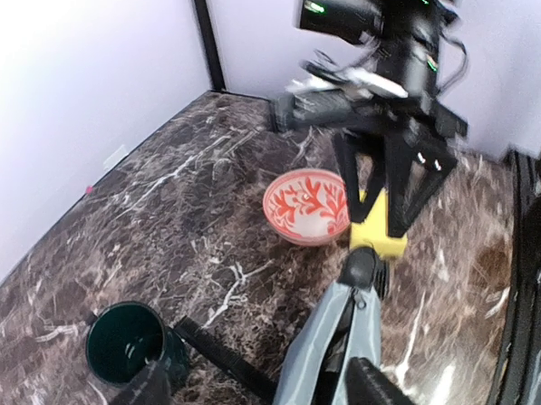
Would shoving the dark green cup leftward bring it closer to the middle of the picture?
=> no
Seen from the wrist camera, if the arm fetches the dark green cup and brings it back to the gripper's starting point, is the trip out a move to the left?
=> yes
